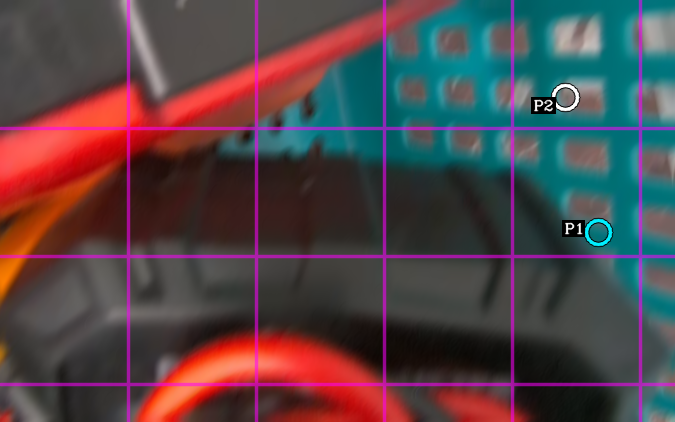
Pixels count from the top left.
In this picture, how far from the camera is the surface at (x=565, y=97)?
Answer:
It's roughly 11 centimetres from the lens.
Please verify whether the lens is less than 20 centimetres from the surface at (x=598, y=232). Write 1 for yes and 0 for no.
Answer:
1
